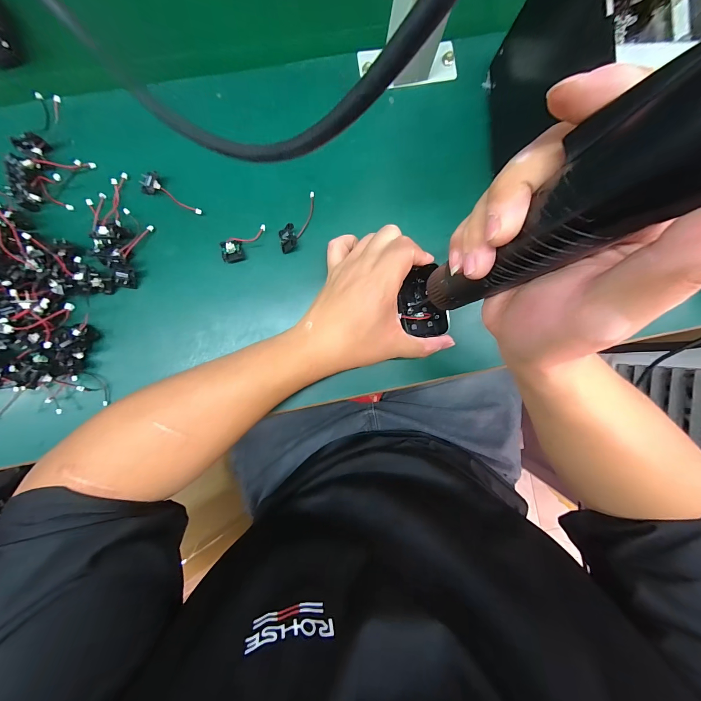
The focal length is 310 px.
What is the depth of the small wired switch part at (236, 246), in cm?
31.7
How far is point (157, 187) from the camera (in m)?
0.307
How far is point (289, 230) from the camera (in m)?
0.310
